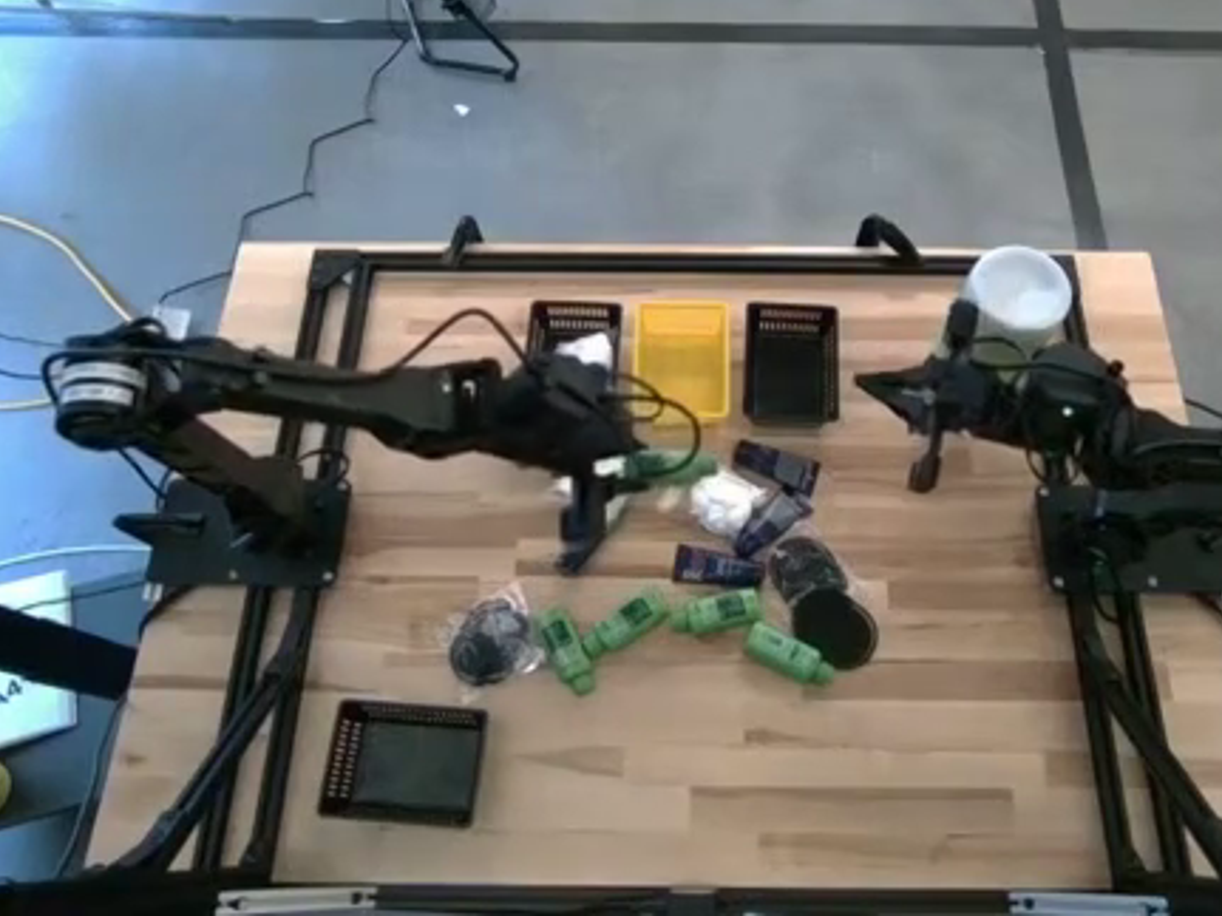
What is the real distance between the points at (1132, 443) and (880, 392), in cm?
22.8
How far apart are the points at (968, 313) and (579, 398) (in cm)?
37.8
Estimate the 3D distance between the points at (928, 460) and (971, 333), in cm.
13.1
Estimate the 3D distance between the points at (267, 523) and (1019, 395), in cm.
74.4
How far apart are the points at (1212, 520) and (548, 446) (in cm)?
63.8
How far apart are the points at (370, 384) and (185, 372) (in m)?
0.138
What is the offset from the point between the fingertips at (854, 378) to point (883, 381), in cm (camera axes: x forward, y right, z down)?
-0.8, 2.6, 0.3
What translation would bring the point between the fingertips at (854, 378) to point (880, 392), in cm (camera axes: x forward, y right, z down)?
-1.5, 2.2, 1.4
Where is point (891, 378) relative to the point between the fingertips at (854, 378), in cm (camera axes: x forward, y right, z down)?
-1.5, 3.3, 0.0
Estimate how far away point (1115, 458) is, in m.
0.816
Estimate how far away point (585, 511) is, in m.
0.862
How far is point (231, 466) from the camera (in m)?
0.836
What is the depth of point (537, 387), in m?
0.770
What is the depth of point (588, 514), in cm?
86.1
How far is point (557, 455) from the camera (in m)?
0.856
